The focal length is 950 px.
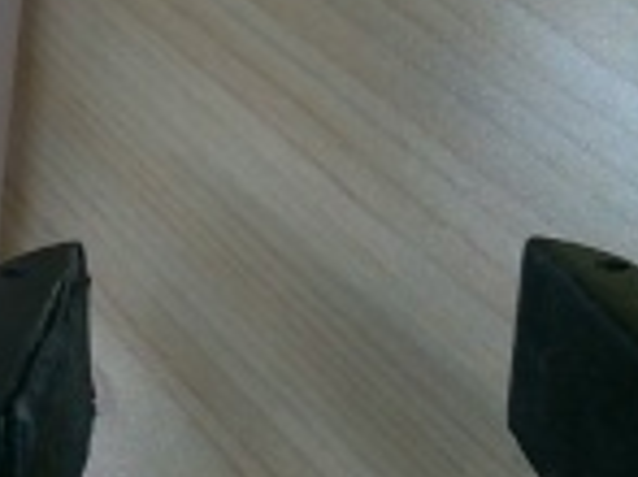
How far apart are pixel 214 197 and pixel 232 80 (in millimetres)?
21

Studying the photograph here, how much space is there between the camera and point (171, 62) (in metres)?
0.162

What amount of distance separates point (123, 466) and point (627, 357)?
0.101 metres

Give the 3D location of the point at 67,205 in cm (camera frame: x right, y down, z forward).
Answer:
(-4.4, -0.6, 15.9)

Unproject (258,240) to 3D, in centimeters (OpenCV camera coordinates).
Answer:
(-1.1, 0.0, 16.3)

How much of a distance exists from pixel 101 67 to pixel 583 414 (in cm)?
10.5

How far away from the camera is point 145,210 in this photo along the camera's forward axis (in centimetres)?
16.1

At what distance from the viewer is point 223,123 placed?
0.534 ft

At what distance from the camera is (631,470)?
0.082m

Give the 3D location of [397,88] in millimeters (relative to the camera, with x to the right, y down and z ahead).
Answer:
(13, -26, 166)

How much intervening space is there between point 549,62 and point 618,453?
0.099 meters

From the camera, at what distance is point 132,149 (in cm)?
16.1

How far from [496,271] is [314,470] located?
0.153 feet

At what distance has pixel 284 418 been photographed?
6.39 inches

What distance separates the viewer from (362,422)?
16.4cm

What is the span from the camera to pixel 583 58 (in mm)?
170

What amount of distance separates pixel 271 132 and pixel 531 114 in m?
0.045

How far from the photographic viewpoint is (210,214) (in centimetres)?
16.2
